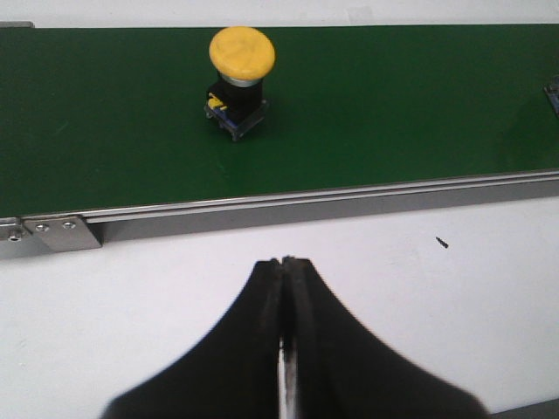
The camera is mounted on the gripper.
From the viewpoint of this shot, is the spot at pixel x=537, y=378 under 200 mm away? True or false?
Answer: False
Does the spot at pixel x=226, y=284 lie beyond 150 mm of the camera? True or false?
Answer: True
What distance is the spot at pixel x=415, y=257 from the camera at?
Answer: Approx. 369 mm
Range to the spot at pixel x=477, y=95?
Answer: Approx. 358 mm
Distance from the spot at pixel x=41, y=40 to the spot at pixel x=226, y=284?
Answer: Approx. 226 mm
Say the depth of the spot at pixel x=208, y=81.
Answer: Approx. 324 mm
Find the distance between the spot at pixel x=537, y=378 and the spot at pixel x=415, y=257.
Answer: Approx. 131 mm
What is the Euclidean distance between the spot at pixel x=208, y=81 and the spot at pixel x=477, y=95?
Answer: Approx. 220 mm
